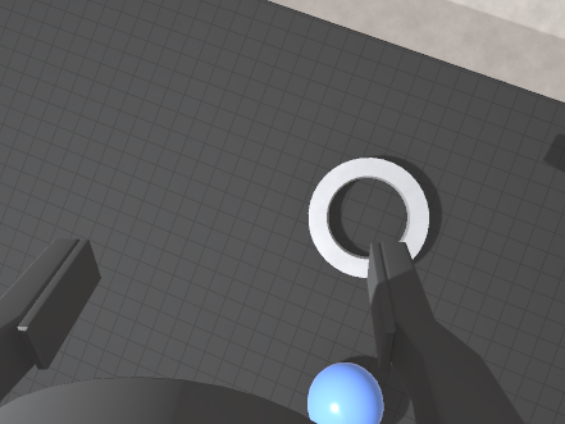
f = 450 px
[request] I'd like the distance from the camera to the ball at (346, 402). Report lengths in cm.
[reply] Maybe 37.1 cm.
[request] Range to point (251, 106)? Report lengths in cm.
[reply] 44.9 cm.
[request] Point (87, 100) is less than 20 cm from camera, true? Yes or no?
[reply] no
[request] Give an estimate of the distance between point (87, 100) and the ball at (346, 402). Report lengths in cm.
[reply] About 38.5 cm apart.
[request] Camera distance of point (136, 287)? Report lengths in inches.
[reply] 18.5 in, roughly.
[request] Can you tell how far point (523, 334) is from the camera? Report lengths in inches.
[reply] About 16.0 in from the camera.
